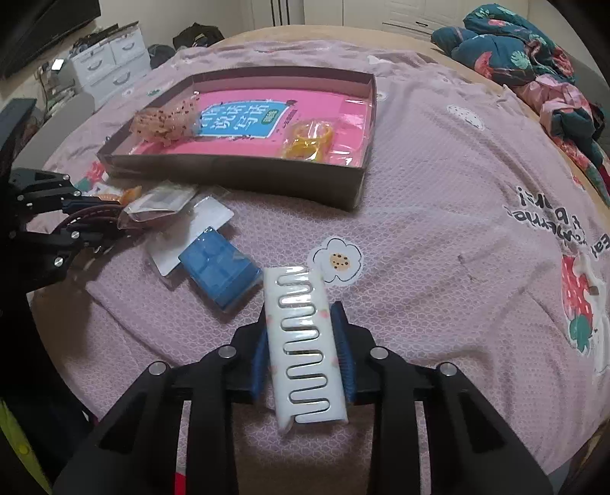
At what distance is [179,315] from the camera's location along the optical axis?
0.419 feet

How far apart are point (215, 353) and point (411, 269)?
0.118 meters

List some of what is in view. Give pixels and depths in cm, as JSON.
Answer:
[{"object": "bedspread", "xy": [439, 213], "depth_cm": 15.7}]

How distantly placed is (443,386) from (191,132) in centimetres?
30.0

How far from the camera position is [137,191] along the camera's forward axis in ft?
0.586

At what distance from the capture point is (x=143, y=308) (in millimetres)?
128

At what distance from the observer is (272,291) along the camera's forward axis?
10.3 cm

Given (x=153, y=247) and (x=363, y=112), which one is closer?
(x=153, y=247)

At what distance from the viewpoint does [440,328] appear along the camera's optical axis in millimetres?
111

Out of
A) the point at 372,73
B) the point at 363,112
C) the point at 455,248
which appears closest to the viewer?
the point at 455,248

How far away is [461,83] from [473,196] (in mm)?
431

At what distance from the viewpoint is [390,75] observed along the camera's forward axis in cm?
30.7

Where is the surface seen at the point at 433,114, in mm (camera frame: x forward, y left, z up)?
(228, -168, 174)

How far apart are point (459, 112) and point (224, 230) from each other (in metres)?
0.351

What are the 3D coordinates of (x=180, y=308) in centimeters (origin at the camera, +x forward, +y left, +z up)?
(13.0, 7.7, -3.7)

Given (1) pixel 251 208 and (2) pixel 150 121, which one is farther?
(2) pixel 150 121

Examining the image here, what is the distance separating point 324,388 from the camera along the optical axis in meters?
0.077

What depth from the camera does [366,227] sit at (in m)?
0.155
